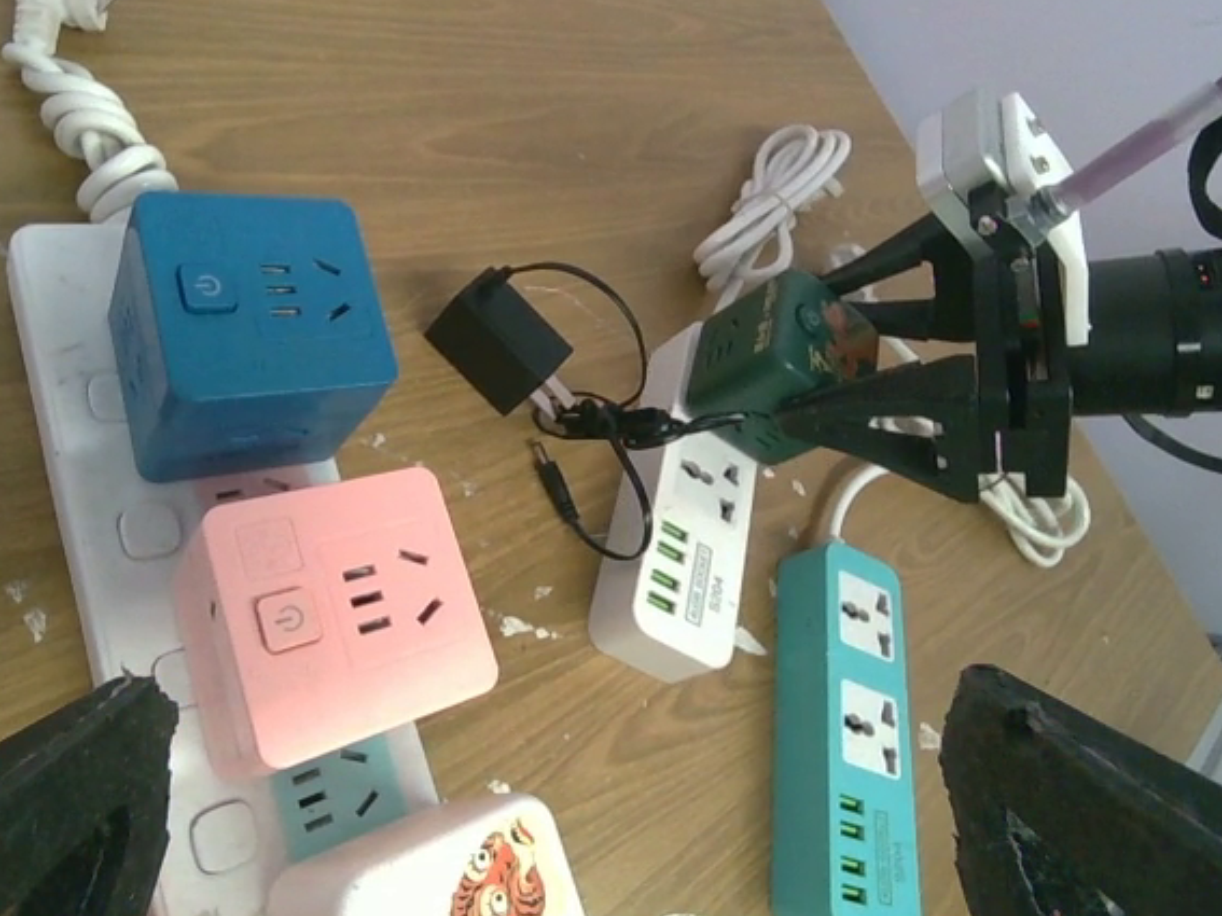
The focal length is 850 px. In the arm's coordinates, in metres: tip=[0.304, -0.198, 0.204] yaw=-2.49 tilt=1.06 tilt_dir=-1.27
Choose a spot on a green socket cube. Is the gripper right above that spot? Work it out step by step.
Green socket cube: at (785, 339)
Going straight down, the gripper lands at: (232, 827)
Error right in the picture: about 0.160 m
Error up in the picture: about 0.169 m
Picture right, in the arm's axes = (cos(yaw), sin(yaw)) = (cos(-2.49), sin(-2.49)) = (-0.795, -0.606)
Picture up, in the arm's axes = (-sin(yaw), cos(yaw)) = (0.606, -0.795)
Move = error right * picture right + error up * picture up = 0.160 * (-0.795, -0.606) + 0.169 * (0.606, -0.795) = (-0.025, -0.231) m
Goal = tip + move = (0.304, -0.198) + (-0.025, -0.231) = (0.279, -0.429) m
Length of the move = sqrt((-0.025)^2 + (-0.231)^2) = 0.232 m
Lined up (within 0.02 m)? 0.232 >= 0.02, so no
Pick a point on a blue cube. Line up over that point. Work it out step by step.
Blue cube: at (255, 354)
Going straight down, the gripper lands at: (232, 827)
Error right in the picture: about -0.026 m, ignoring height (the point only appears right of the landing spot because of the viewpoint)
Error up in the picture: about 0.101 m
Picture right, in the arm's axes = (cos(yaw), sin(yaw)) = (cos(-2.49), sin(-2.49)) = (-0.795, -0.606)
Picture up, in the arm's axes = (-sin(yaw), cos(yaw)) = (0.606, -0.795)
Move = error right * picture right + error up * picture up = -0.026 * (-0.795, -0.606) + 0.101 * (0.606, -0.795) = (0.082, -0.065) m
Goal = tip + move = (0.304, -0.198) + (0.082, -0.065) = (0.386, -0.263) m
Length of the move = sqrt(0.082^2 + (-0.065)^2) = 0.105 m
Lined up before moving (within 0.02 m)? 0.105 >= 0.02, so no
